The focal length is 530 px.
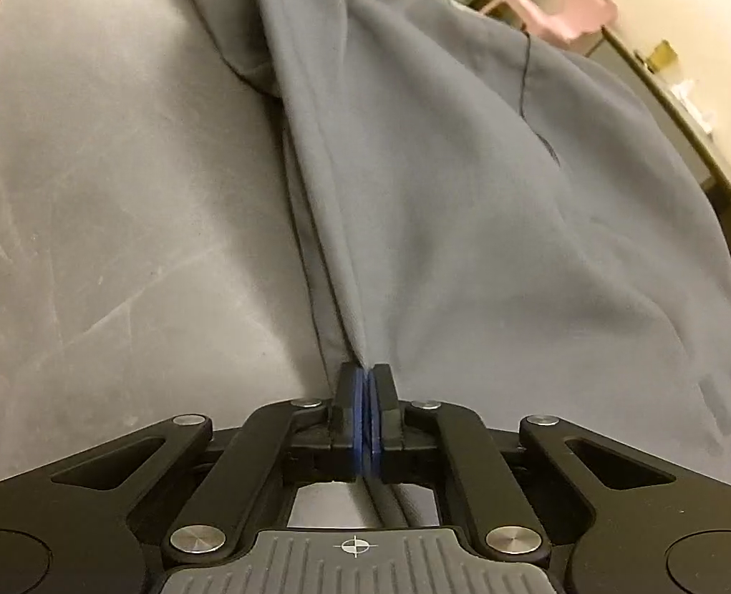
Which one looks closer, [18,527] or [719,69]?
[18,527]

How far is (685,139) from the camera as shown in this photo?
136.7 cm

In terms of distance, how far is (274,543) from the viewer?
0.059 m

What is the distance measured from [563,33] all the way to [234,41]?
193.9 centimetres

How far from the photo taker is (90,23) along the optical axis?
213 millimetres

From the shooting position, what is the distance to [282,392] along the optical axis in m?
0.177

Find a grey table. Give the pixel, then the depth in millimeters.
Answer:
(79,214), 167 millimeters

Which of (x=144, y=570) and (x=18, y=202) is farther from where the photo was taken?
(x=18, y=202)

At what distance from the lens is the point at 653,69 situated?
65.48 inches

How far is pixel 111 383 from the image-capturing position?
14.6cm

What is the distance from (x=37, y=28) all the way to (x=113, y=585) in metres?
0.247

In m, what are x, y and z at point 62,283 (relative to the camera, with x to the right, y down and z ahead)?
(-0.097, -0.004, 0.152)

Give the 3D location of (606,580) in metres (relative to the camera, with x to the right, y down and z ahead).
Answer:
(0.028, 0.033, 0.051)

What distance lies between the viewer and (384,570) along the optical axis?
0.055m

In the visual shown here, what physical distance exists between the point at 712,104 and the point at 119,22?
199.0cm

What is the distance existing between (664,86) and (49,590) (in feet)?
6.412

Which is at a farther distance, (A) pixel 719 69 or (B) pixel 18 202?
(A) pixel 719 69

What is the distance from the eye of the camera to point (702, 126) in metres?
1.559

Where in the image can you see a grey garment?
(494, 185)
